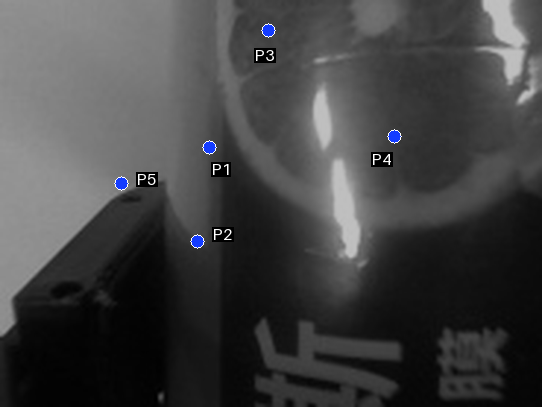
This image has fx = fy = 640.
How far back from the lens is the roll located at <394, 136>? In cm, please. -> 5.4
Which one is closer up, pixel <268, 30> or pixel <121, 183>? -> pixel <268, 30>
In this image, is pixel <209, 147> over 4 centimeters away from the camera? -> yes
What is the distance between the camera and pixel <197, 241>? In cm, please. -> 6.6
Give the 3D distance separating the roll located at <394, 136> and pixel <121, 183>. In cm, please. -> 7.7
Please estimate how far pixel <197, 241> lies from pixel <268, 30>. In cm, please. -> 2.2
